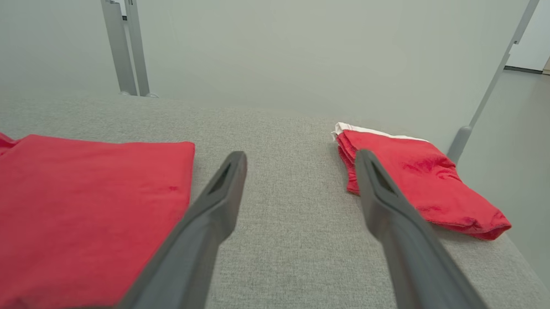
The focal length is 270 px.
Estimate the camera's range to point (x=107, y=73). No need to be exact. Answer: 73 centimetres
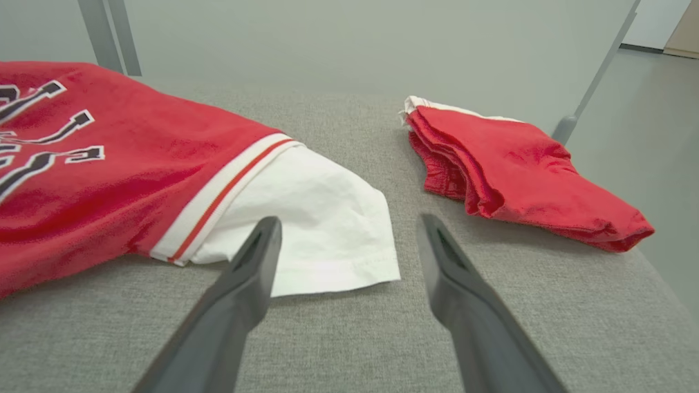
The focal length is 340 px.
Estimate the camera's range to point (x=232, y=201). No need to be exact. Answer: 18 centimetres
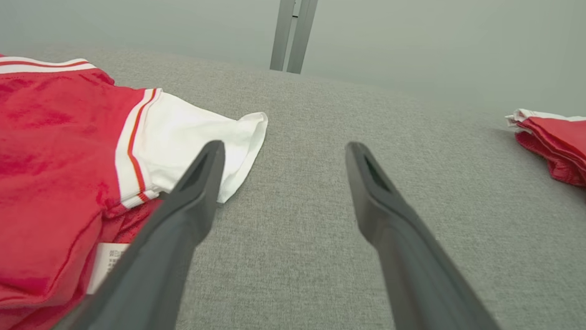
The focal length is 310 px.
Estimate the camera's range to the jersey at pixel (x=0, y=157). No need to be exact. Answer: 17 centimetres
